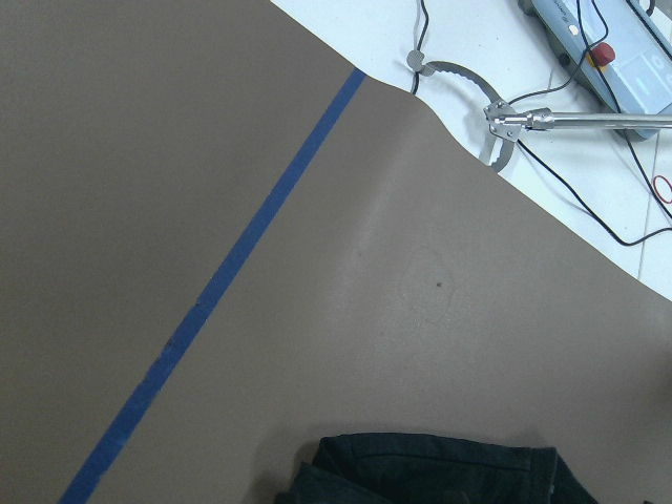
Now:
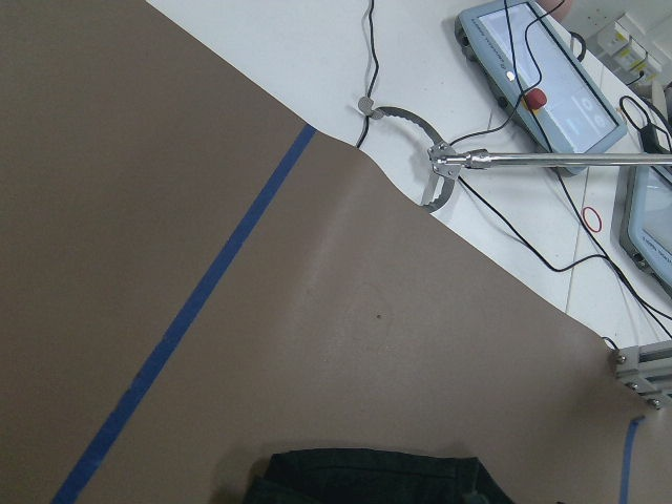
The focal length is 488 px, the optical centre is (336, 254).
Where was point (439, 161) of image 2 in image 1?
[497, 120]
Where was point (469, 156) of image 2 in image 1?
[531, 116]
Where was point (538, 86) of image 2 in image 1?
[605, 41]
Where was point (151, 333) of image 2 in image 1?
[183, 296]
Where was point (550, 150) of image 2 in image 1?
[618, 111]
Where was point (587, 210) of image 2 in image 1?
[658, 179]
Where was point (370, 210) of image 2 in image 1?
[427, 165]
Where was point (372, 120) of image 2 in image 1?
[422, 76]
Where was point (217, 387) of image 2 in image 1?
[258, 360]
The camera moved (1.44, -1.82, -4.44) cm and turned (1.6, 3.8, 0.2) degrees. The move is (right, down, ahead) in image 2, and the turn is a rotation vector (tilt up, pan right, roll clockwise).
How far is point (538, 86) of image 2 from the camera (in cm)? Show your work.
In image 1: (605, 41)
Lens distortion: small
Without the rotation = (605, 41) rotated by (-1.6, -3.8, -0.2) degrees = (561, 63)
Disparity in x = 561 − 538 = 23 px
Pixels from centre = 561 − 336 = 225 px
Depth = (focal length × move right − pixels from centre × move ahead) ÷ disparity = (488 × 1.44 − 225 × (-4.44)) ÷ 23 = (702.72 − (-999)) ÷ 23 = 1701.72 ÷ 23 = 74.0 cm
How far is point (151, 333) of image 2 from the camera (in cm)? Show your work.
In image 1: (183, 296)
Lens distortion: small
Without the rotation = (183, 296) rotated by (-1.6, -3.8, -0.2) degrees = (146, 312)
Disparity in y = 312 − 333 = -21 px
Pixels from centre = 312 − 254 = 58 px
Depth = (focal length × move down − pixels from centre × move ahead) ÷ disparity = (488 × (-1.82) − 58 × (-4.44)) ÷ (-21) = (-888.16 − (-257.52)) ÷ (-21) = -630.64 ÷ (-21) = 30.0 cm
